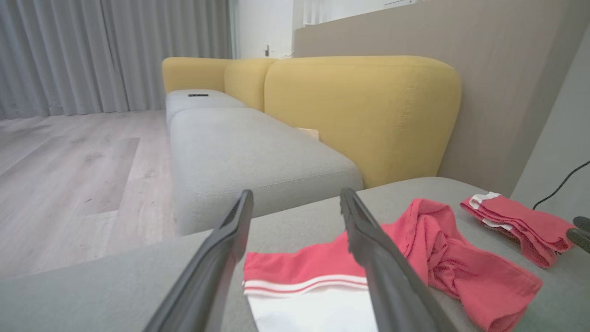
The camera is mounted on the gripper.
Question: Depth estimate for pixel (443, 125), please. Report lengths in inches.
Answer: about 29.1 in

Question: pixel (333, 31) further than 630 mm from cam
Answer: yes

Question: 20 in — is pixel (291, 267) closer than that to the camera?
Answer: yes

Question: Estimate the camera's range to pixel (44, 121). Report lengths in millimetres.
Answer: about 2330 mm

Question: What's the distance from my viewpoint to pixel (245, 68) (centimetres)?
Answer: about 180.4 cm

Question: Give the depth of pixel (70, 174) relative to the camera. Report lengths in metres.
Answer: about 1.277 m

